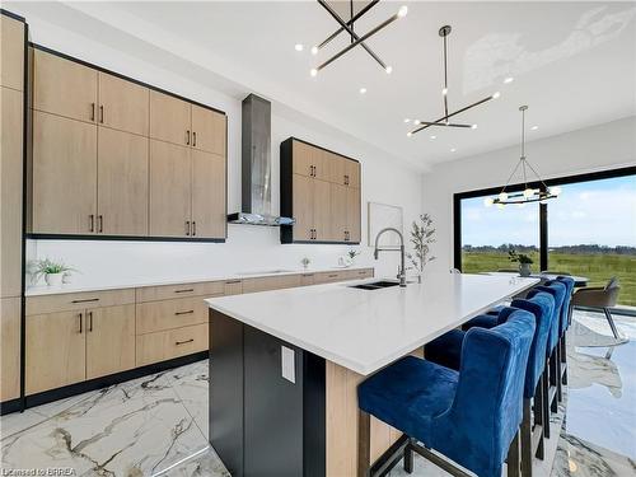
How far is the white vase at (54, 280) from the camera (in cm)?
228.5
